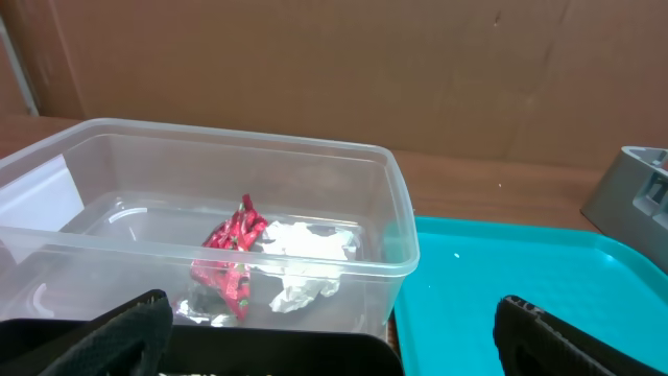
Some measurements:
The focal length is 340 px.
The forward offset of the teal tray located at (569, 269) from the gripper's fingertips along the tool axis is 8.9 inches.
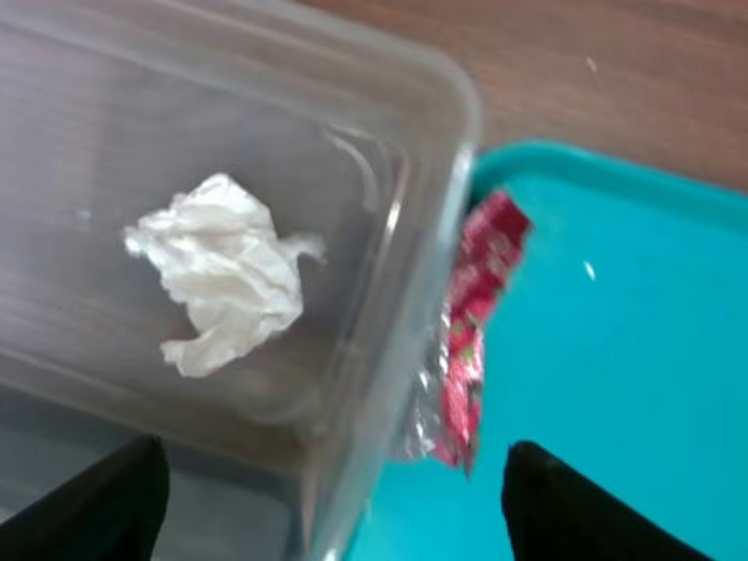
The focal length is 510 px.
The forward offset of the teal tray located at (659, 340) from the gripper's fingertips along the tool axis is 5.5 inches.
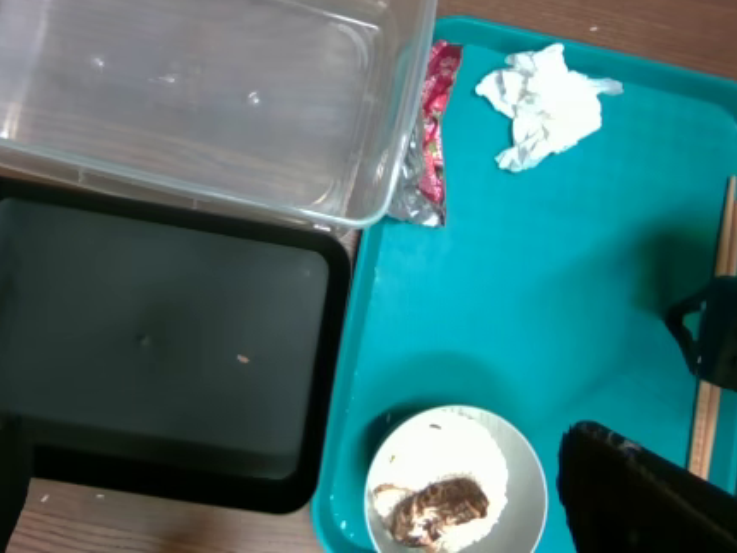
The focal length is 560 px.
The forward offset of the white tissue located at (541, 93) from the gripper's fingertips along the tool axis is 13.4 inches.
